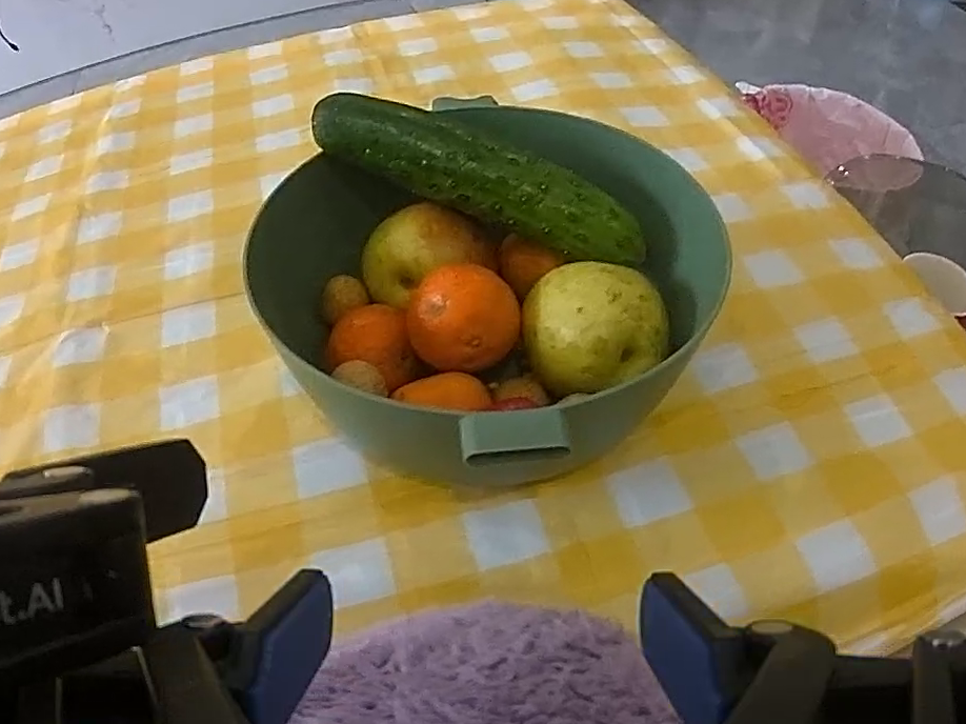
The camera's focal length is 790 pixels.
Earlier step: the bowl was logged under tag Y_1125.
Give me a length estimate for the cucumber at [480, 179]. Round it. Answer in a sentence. It comes to about 16 cm.
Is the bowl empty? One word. No
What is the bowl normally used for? Holding food
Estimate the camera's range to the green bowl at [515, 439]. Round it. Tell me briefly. Roughly 24 cm.
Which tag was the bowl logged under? Y_1125
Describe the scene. A green bowl holding a cucumber, orange citrus fruits, yellow-green fruits and some small brown items sits on a yellow and white checked tablecloth. Dark gripper parts and a fluffy purple item are in the foreground. A pink item and a clear, shiny surface are off to the right.
